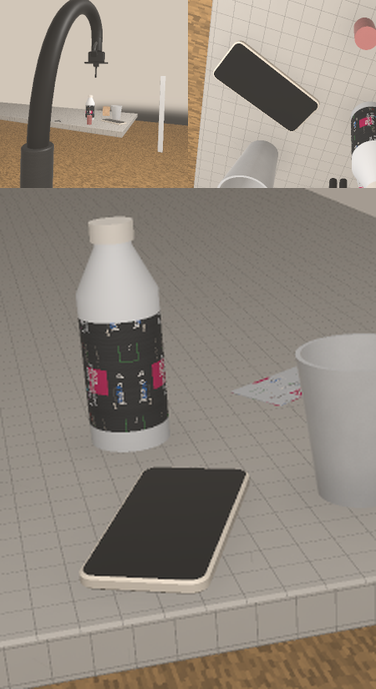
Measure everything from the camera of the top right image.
Operator: Is the cylinder at pixel 365,33 more than 20 centimetres from where the picture was taken? Yes or no?
Robot: yes
Operator: Is pixel 210,38 more than 19 centimetres from where the picture was taken? Yes or no?
Robot: yes
Operator: Is the phone at pixel 266,86 more than 60 centimetres from where the picture was taken? Yes or no?
Robot: no
Operator: Is pixel 251,3 more than 50 centimetres from where the picture was taken? Yes or no?
Robot: no
Operator: Is the bottle at pixel 374,154 more than 40 centimetres from where the picture was taken? Yes or no?
Robot: no
Operator: Is pixel 316,81 more than 57 centimetres from where the picture was taken? Yes or no?
Robot: no
